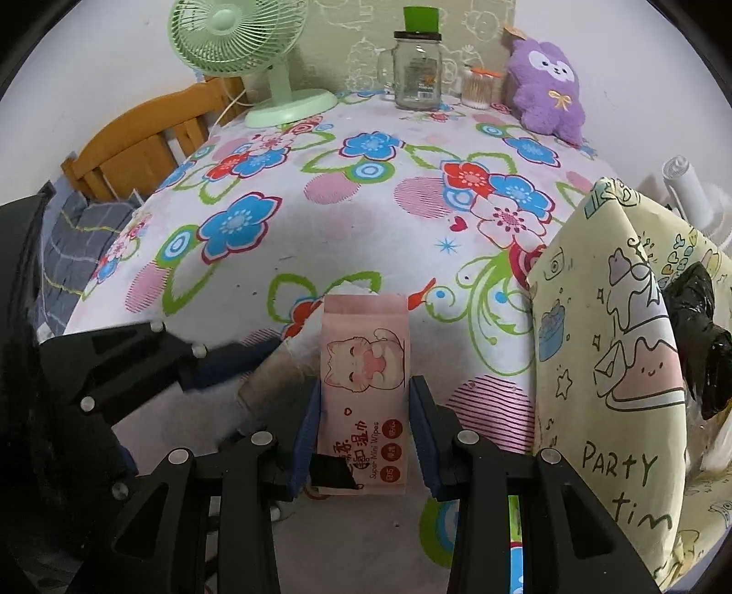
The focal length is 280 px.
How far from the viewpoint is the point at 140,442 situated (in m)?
0.131

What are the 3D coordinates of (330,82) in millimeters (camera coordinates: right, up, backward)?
(-69, 475, -433)

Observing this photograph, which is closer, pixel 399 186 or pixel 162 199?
pixel 399 186

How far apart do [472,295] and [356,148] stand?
0.740ft

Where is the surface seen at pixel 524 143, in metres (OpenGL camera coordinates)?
(0.226, 0.238, -0.294)

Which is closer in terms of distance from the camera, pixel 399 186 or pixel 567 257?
pixel 567 257

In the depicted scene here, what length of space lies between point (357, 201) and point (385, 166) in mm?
67

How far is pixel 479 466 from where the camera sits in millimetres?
63

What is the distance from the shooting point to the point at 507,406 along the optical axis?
0.133 meters

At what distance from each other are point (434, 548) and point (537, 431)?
77mm

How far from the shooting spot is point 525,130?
0.323 metres

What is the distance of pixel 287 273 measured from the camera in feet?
0.629

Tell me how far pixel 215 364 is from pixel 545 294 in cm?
17.2

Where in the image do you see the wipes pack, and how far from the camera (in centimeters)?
(363, 365), 11.8 centimeters

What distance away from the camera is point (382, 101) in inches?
15.43

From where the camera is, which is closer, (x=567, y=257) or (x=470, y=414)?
(x=567, y=257)

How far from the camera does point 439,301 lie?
17.0 centimetres

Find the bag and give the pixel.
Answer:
(608, 347)

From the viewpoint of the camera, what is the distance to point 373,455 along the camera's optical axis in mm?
108
